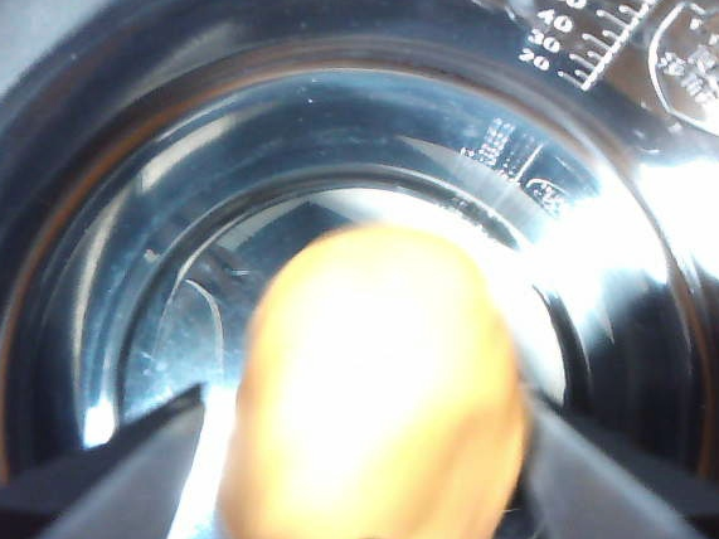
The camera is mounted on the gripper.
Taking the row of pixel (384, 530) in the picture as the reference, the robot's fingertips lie above it.
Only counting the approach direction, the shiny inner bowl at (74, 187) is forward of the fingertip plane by 2.6 cm.
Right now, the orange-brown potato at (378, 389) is 3.9 cm from the gripper tips.
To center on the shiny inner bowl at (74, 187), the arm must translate left.
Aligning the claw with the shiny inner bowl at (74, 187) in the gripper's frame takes 7.1 cm to the left and 4.4 cm up.
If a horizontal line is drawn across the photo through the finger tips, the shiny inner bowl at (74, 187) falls above it.
